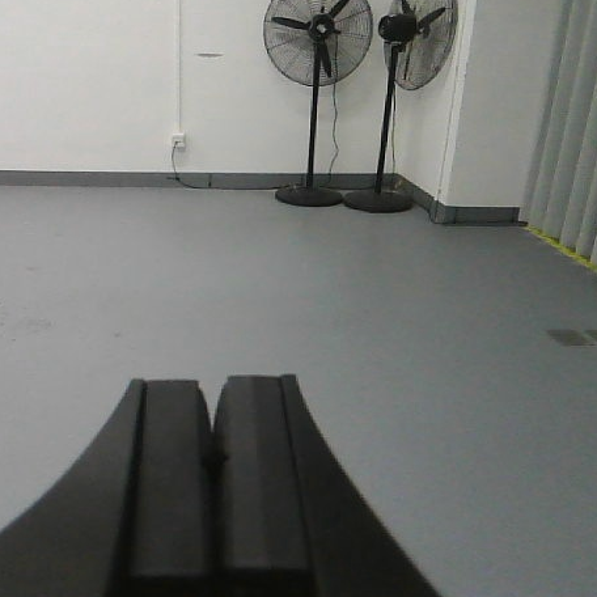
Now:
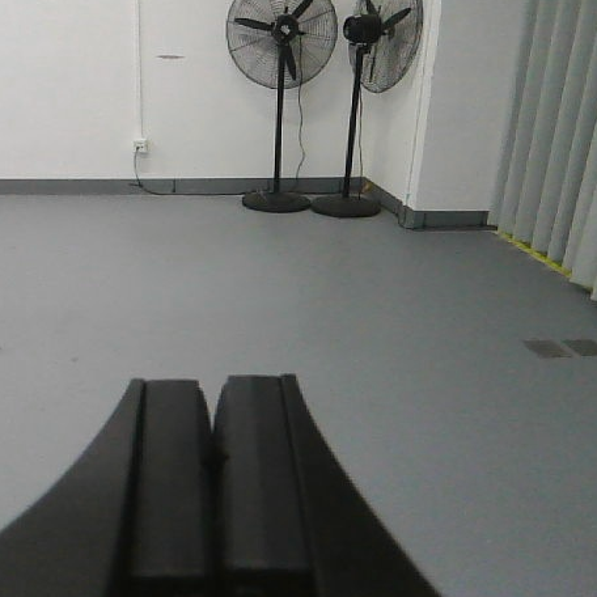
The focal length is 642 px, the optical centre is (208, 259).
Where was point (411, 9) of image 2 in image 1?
[446, 9]
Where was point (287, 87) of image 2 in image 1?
[322, 84]
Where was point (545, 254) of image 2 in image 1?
[573, 250]
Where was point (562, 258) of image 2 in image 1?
[590, 253]
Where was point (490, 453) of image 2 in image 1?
[506, 430]
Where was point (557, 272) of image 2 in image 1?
[584, 267]
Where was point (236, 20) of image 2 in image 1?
[273, 19]
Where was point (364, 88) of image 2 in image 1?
[398, 85]
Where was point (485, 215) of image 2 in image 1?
[515, 211]
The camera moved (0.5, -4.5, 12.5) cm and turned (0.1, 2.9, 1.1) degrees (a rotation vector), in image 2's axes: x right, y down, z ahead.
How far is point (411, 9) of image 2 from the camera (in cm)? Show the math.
In image 1: (446, 9)
Lens distortion: small
With the camera's turn undone = (446, 9) rotated by (-0.1, -2.9, -1.1) degrees = (405, 10)
Parallax in x = 405 - 411 = -6 px, too small to triangulate
Depth ~ 307.6 cm
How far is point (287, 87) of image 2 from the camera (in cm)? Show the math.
In image 1: (322, 84)
Lens distortion: small
With the camera's turn undone = (322, 84) rotated by (-0.1, -2.9, -1.1) degrees = (285, 85)
Parallax in x = 285 - 287 = -2 px, too small to triangulate
Depth ~ 354.5 cm
